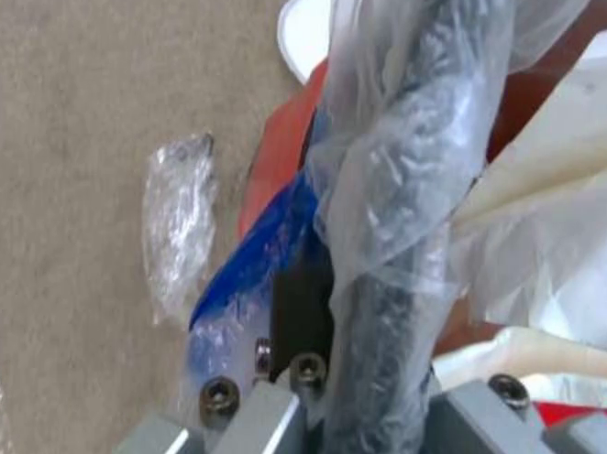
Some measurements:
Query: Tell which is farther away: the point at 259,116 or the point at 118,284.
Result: the point at 259,116
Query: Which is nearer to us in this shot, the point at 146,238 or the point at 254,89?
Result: the point at 146,238
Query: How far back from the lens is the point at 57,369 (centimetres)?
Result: 39.2 cm
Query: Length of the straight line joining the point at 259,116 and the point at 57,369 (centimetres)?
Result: 27.5 cm
